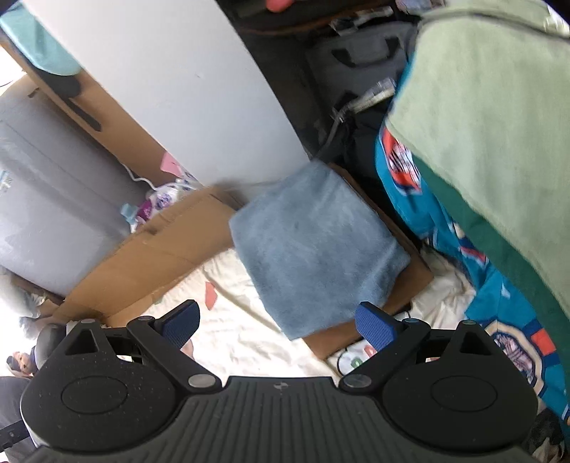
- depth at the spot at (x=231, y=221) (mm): 554
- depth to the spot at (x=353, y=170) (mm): 598
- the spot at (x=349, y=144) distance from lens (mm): 590
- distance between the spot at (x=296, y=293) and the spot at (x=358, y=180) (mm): 317
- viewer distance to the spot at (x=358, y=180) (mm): 595
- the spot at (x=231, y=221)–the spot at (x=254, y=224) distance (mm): 62
